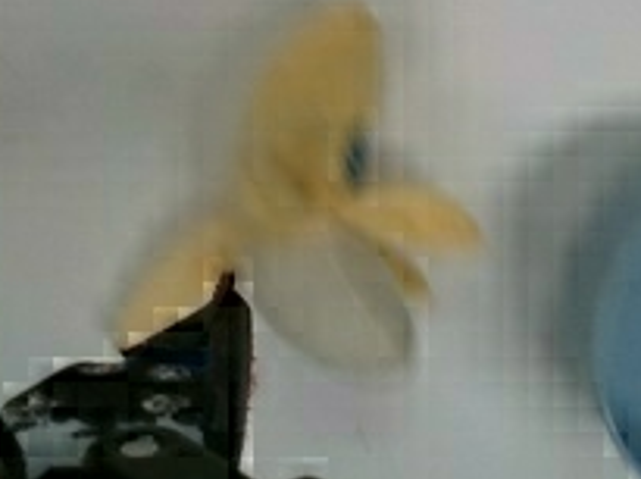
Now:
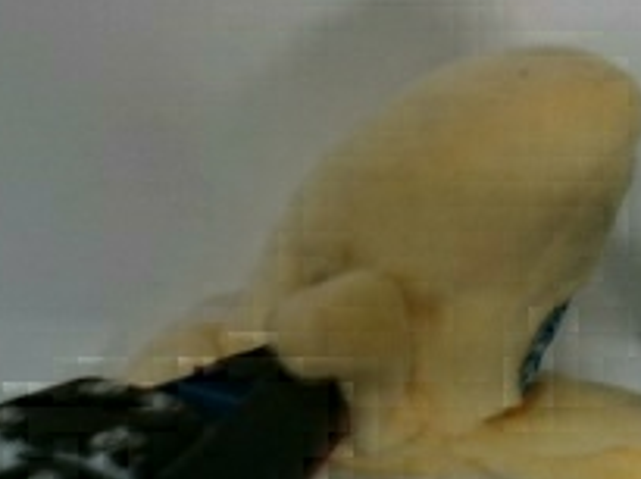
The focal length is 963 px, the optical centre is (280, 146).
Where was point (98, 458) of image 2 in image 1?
on the gripper
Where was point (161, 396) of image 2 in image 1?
on the gripper
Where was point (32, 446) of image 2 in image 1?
on the gripper
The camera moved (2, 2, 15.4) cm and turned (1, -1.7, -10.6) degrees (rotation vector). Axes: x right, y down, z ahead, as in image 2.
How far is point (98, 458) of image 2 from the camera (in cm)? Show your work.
Same point in image 1: it moves with the camera, so can't triangulate
Depth ≈ 10.1 cm
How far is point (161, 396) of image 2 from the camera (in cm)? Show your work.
Same point in image 1: it moves with the camera, so can't triangulate
Depth ≈ 11.4 cm
